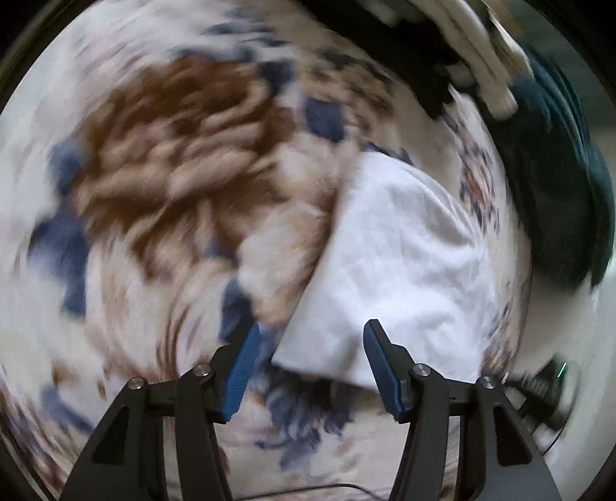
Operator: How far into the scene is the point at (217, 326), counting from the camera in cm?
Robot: 13.1
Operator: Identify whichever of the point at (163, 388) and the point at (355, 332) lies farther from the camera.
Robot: point at (355, 332)
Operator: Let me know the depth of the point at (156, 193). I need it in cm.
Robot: 11.2
